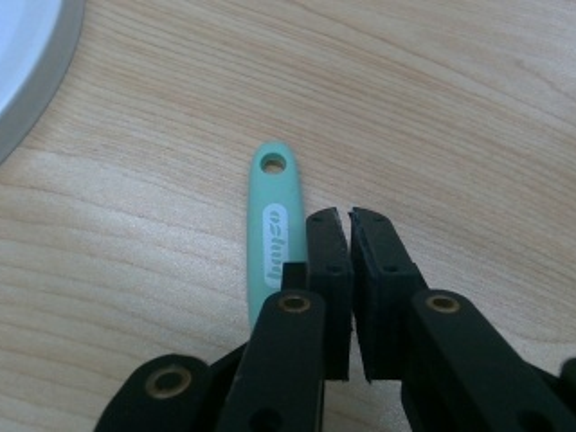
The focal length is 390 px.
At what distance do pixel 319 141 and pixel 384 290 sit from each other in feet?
0.234

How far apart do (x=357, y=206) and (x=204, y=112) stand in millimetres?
61

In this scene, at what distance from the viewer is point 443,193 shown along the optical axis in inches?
4.93

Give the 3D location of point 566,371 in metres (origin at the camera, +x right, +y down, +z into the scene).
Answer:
(0.041, 0.023, 0.055)

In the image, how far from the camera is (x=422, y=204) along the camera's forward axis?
4.89 inches

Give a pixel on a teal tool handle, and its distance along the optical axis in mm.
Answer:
[272,224], 114 mm

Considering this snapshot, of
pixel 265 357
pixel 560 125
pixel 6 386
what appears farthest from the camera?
pixel 560 125

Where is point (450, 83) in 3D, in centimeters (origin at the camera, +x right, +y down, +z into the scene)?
(5.9, -4.8, 13.8)

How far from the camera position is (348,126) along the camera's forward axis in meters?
0.133

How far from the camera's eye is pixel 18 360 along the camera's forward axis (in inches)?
4.38

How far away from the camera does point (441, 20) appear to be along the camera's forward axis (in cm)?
14.8

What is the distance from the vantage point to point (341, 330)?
7.6cm

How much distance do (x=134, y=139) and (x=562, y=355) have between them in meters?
0.148

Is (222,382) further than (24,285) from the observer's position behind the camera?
No

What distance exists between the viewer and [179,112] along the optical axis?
0.136 meters

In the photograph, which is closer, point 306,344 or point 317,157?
point 306,344

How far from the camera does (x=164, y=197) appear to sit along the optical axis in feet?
0.414
